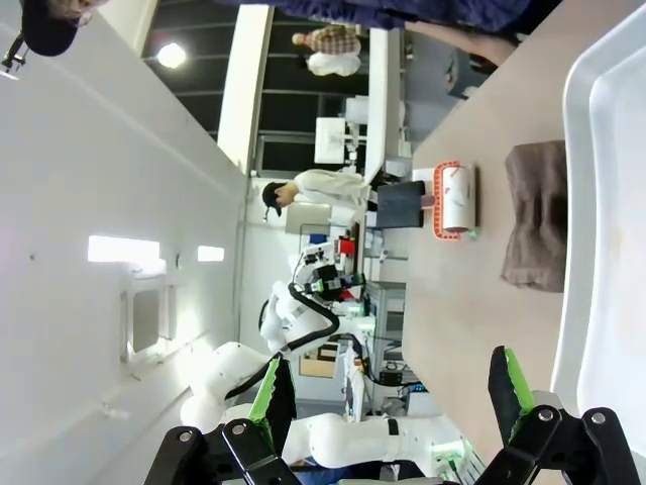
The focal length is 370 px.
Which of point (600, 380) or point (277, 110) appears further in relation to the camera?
point (277, 110)

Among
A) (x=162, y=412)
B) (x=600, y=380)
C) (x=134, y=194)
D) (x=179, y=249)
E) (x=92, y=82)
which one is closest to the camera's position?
(x=600, y=380)

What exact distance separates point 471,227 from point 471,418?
0.31m

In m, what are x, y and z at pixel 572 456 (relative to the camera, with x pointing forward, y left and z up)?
(0.069, -0.067, -0.053)

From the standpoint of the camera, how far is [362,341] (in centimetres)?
227.0

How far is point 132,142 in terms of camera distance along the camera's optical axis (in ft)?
8.16

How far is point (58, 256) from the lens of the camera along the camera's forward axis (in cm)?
173.3

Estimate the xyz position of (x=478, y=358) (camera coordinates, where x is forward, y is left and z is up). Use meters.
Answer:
(0.512, -0.246, -0.160)

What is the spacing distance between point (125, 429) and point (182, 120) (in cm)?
287.9

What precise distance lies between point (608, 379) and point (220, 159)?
16.243 ft

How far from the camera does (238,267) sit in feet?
18.65

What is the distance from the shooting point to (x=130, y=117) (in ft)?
7.88

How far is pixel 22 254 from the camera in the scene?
4.698 ft

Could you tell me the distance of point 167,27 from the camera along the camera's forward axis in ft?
17.03

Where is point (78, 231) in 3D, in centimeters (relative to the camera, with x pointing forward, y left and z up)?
(192.2, 146.2, 13.2)

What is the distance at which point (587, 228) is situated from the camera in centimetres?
27.4

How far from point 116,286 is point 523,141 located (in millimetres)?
2642

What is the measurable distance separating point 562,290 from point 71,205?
230.3cm

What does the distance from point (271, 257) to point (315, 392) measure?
2.26 metres

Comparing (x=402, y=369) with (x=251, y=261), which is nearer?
(x=402, y=369)

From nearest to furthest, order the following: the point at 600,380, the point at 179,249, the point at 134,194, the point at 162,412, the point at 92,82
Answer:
the point at 600,380
the point at 92,82
the point at 134,194
the point at 162,412
the point at 179,249

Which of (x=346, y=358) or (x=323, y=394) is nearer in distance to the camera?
(x=346, y=358)

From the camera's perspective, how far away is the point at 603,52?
21.5cm
